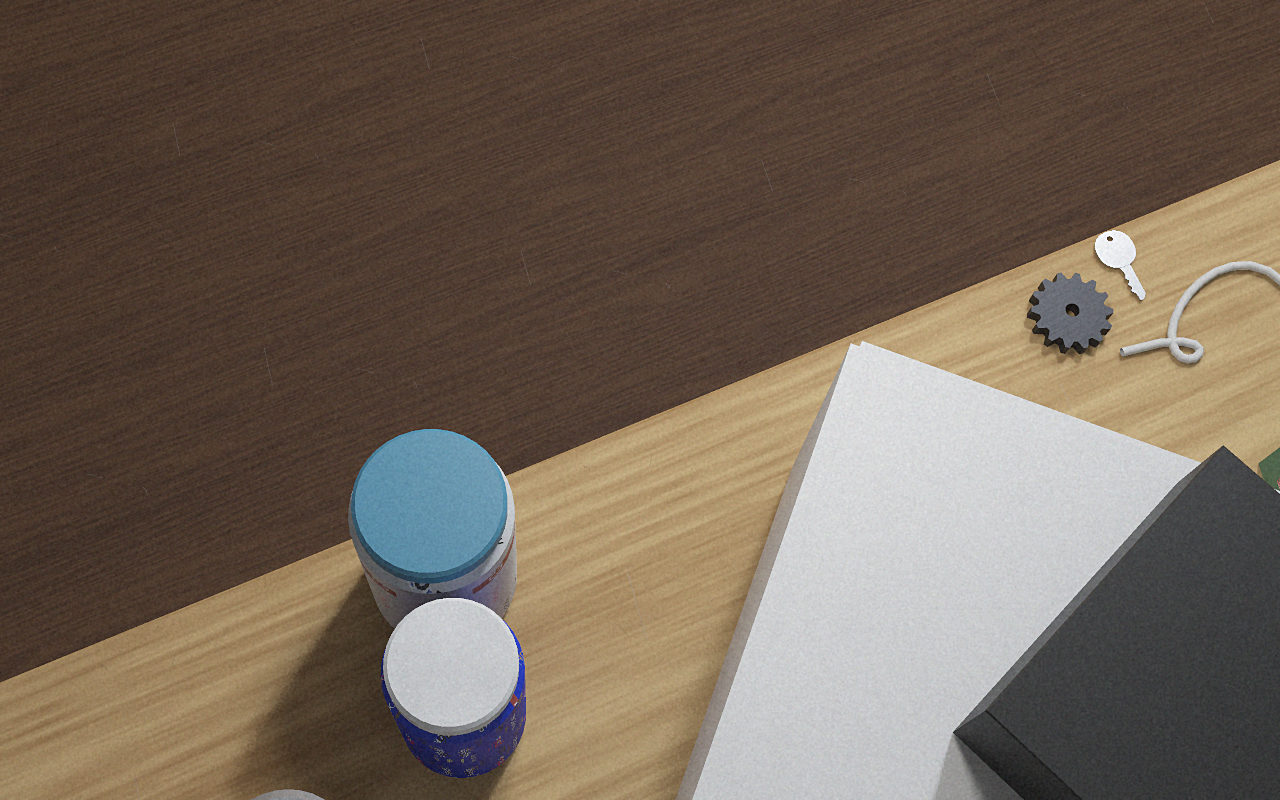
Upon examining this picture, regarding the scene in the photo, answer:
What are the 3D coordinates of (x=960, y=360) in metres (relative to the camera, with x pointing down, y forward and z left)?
(-0.024, 0.992, -0.196)

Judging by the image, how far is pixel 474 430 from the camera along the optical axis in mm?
1816

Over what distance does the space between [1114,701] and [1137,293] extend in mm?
407

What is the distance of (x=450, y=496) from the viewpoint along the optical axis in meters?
0.787

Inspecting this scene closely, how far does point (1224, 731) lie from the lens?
0.671 metres

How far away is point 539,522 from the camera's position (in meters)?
0.940

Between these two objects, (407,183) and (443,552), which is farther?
(407,183)

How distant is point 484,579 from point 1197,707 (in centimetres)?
33.8

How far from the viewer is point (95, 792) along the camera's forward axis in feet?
2.860

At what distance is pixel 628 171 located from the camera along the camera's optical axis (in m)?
1.943

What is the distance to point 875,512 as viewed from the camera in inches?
29.73

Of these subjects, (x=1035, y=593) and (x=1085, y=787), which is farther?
(x=1035, y=593)

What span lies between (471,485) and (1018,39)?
4.788 ft

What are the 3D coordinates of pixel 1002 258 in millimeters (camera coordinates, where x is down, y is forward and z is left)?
(-169, 1932, -432)

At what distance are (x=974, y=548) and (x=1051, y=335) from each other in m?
0.280

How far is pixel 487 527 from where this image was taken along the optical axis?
0.782m

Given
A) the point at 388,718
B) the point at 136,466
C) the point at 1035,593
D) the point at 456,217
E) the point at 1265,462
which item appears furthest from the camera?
the point at 456,217

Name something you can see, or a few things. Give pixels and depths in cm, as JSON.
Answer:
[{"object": "key", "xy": [1119, 258], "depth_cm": 102.0}, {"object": "jar", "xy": [434, 524], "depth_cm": 78.1}]
